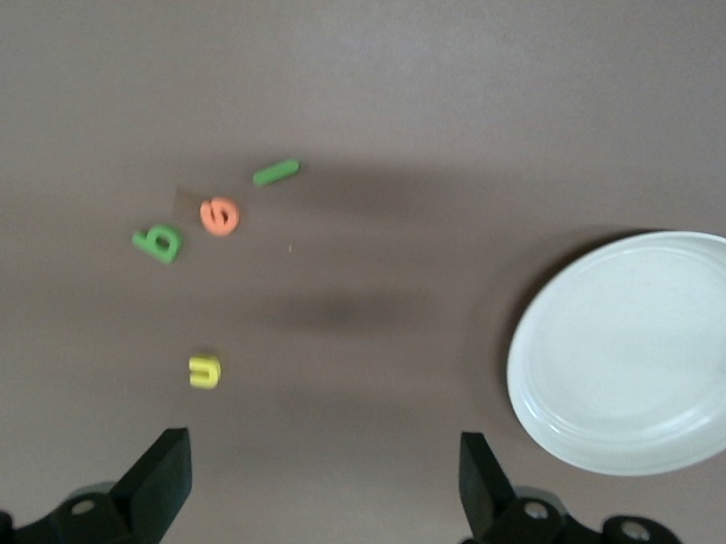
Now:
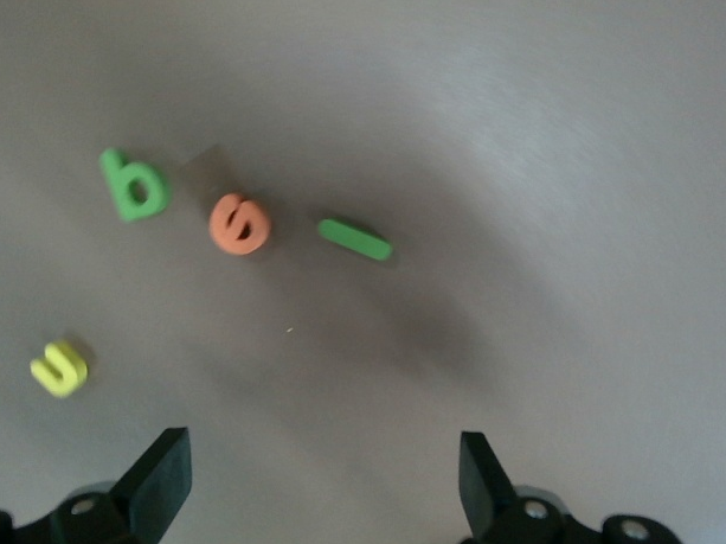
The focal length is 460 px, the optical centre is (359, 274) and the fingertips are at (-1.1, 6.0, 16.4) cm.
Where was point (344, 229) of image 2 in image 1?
[266, 172]
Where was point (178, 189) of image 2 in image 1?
[178, 224]
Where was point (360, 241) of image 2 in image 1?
[279, 170]
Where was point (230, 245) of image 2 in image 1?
[223, 228]
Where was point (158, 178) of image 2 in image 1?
[166, 227]
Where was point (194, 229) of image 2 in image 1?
[203, 237]
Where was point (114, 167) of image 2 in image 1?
[142, 240]
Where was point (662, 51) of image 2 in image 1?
out of view
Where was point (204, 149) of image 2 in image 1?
[174, 194]
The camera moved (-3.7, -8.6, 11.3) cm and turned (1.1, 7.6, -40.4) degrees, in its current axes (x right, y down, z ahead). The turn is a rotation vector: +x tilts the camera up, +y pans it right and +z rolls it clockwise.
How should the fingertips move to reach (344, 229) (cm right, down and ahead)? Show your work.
In image 1: (266, 172)
Lens distortion: small
Corrected for the turn = (266, 172) rotated by (-1.1, -7.6, 40.4) degrees = (295, 121)
Parallax in y = 121 - 229 = -108 px
Pixels from centre = 121 - 274 = -153 px
Depth = (focal length * move down - pixels from centre * move ahead) / parallax = (460 * (-8.6) - (-153) * 11.3) / (-108) = (-3956 - (-1728.9)) / (-108) = -2227.1 / (-108) = 20.6 cm
Right of the camera = (x - centre x) * depth / focal length = (344 - 359) * 20.6 / 460 = -0.7 cm
Down from the camera = (y - centre y) * depth / focal length = (229 - 274) * 20.6 / 460 = -2.0 cm
From the fingertips = (right, down, depth) - fingertips = (-0.7, -2.0, 20.6) - (-1.1, 6.0, 16.4) = (0.4, -8.0, 4.2) cm
Between the fingers? no
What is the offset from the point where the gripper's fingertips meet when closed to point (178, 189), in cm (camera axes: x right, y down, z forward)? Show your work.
In image 1: (178, 224)
Lens distortion: small
Corrected for the turn = (178, 224) rotated by (-1.1, -7.6, 40.4) degrees = (188, 98)
Parallax in y = 98 - 189 = -91 px
Pixels from centre = 98 - 274 = -176 px
Depth = (focal length * move down - pixels from centre * move ahead) / parallax = (460 * (-8.6) - (-176) * 11.3) / (-91) = (-3956 - (-1988.8)) / (-91) = -1967.2 / (-91) = 21.6 cm
Right of the camera = (x - centre x) * depth / focal length = (178 - 359) * 21.6 / 460 = -8.5 cm
Down from the camera = (y - centre y) * depth / focal length = (189 - 274) * 21.6 / 460 = -4.0 cm
From the fingertips = (right, down, depth) - fingertips = (-8.5, -4.0, 21.6) - (-1.1, 6.0, 16.4) = (-7.4, -10.0, 5.2) cm
Between the fingers? no
